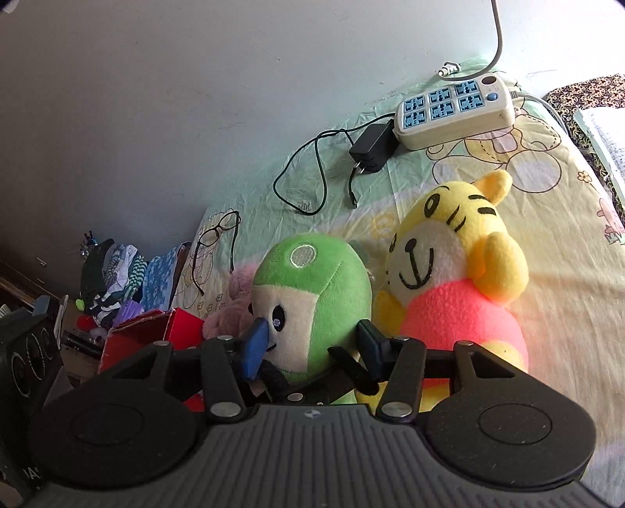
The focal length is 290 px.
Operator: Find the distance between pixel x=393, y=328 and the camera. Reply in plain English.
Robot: The distance between the lens and pixel x=393, y=328 is 229 mm.
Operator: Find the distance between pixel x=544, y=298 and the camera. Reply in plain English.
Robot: The distance between the lens and pixel x=544, y=298 is 182 mm.
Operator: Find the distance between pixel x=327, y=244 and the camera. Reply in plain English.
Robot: The distance between the lens and pixel x=327, y=244 is 143 mm.
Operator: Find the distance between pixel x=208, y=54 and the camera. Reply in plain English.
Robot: The distance between the lens and pixel x=208, y=54 is 420 mm.
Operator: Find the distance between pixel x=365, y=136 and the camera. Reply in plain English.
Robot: The distance between the lens and pixel x=365, y=136 is 393 mm.
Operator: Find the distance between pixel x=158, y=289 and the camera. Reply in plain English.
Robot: The distance between the lens and pixel x=158, y=289 is 750 mm.
